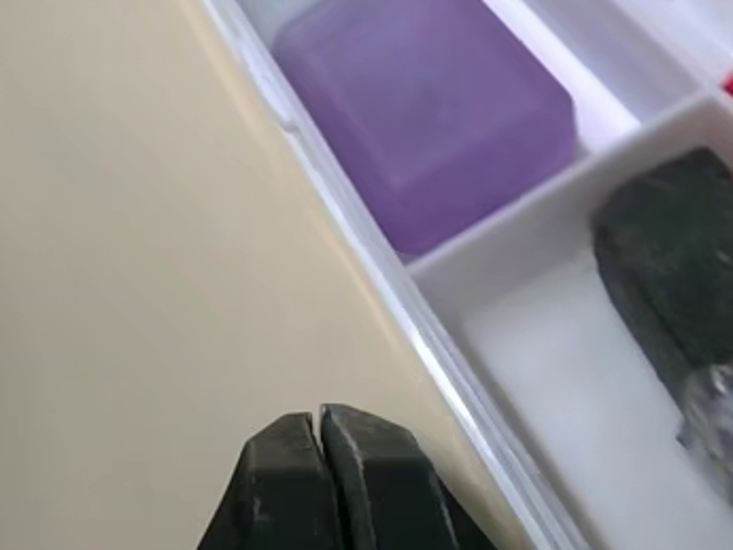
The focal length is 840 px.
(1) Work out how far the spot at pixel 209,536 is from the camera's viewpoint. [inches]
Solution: 2.8in
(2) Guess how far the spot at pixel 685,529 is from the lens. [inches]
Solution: 3.6in
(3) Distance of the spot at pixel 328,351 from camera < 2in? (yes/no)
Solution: no
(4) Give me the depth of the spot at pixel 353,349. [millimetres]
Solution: 113mm
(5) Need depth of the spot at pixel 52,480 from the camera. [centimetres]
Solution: 11.6cm
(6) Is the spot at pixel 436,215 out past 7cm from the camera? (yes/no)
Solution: yes
